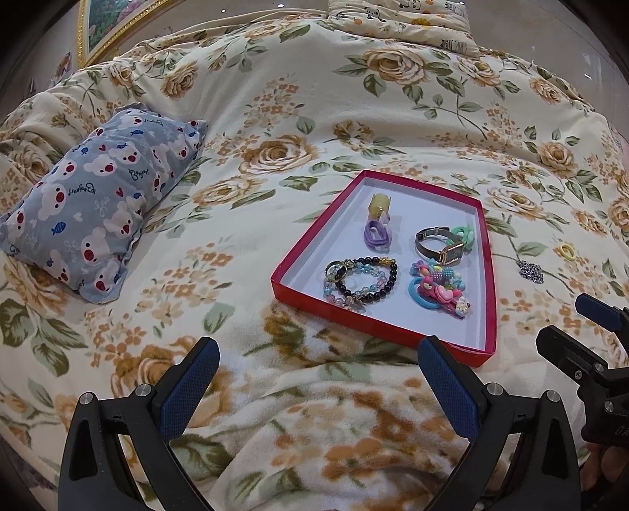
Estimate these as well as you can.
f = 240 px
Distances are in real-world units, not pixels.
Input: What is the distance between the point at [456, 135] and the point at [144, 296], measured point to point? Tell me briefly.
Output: Close to 0.770 m.
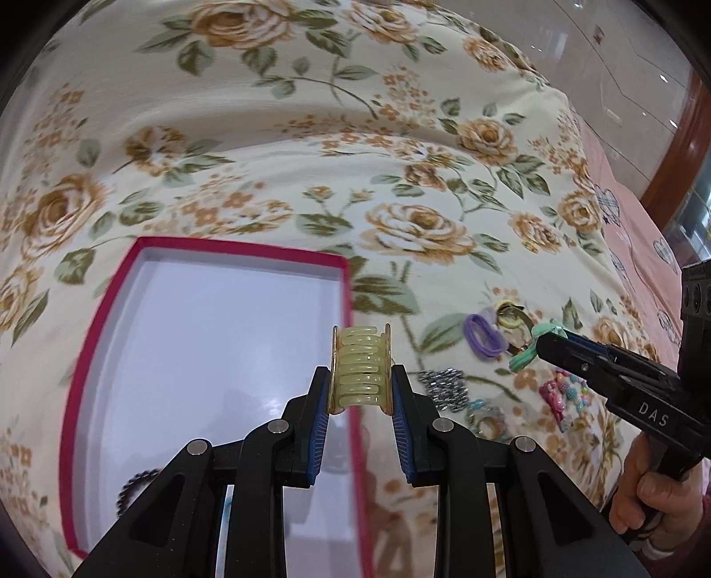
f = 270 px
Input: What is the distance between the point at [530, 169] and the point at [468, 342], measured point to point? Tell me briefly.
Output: Close to 0.589 m.
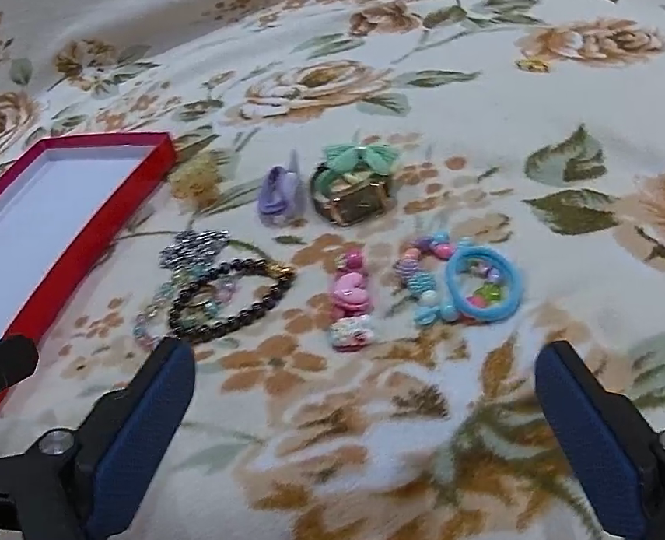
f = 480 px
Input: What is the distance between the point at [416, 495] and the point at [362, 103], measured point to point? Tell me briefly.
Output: Close to 0.317 m.
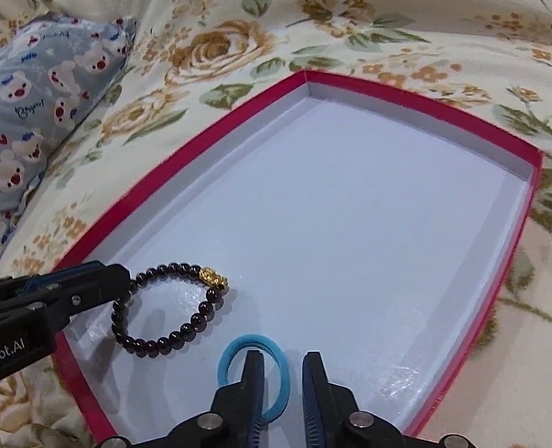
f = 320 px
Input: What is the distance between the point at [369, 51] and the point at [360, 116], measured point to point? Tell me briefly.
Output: Close to 0.179 m.
